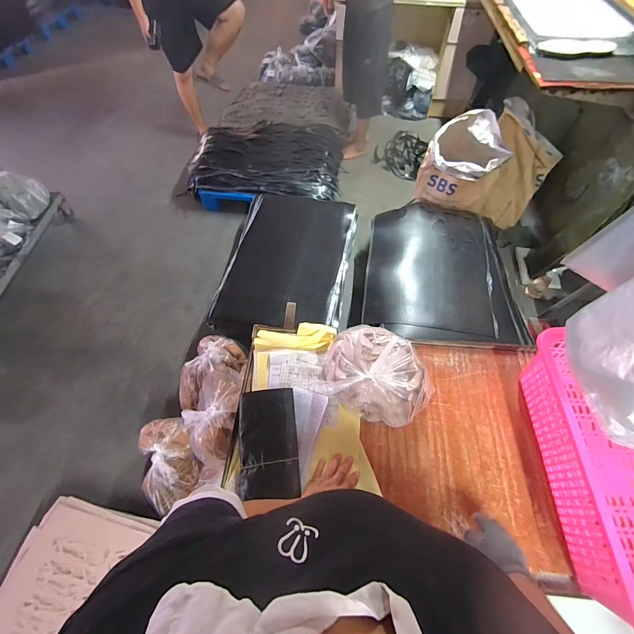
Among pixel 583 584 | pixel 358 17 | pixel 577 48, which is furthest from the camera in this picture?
pixel 358 17

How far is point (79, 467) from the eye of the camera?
1270mm

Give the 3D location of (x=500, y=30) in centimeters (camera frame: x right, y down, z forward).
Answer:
(90.3, -141.1, 150.0)

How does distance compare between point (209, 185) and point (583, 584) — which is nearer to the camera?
point (583, 584)

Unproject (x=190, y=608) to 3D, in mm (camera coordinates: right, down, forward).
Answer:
(-72, 167, 174)

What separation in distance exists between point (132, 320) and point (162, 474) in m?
0.92

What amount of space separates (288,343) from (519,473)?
1.945ft

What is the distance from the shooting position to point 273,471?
0.61m

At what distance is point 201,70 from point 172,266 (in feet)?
4.78

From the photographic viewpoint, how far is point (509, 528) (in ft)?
1.97

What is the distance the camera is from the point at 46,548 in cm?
104.7

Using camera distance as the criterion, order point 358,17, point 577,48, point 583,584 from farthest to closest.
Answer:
point 358,17 > point 577,48 > point 583,584

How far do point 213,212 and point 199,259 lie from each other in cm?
43.4

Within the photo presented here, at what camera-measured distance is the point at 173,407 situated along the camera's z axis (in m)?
1.38

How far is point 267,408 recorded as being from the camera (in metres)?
0.67

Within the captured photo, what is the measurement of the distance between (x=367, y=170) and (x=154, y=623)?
2.48 metres

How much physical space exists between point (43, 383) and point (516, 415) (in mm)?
1910

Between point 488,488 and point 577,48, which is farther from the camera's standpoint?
point 577,48

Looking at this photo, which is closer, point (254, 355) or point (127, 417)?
point (254, 355)

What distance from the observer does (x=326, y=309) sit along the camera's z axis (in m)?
1.44

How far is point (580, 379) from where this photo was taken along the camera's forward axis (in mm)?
418

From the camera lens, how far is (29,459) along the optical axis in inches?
49.27

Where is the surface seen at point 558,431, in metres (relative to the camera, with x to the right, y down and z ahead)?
(0.489, 0.233, 0.618)
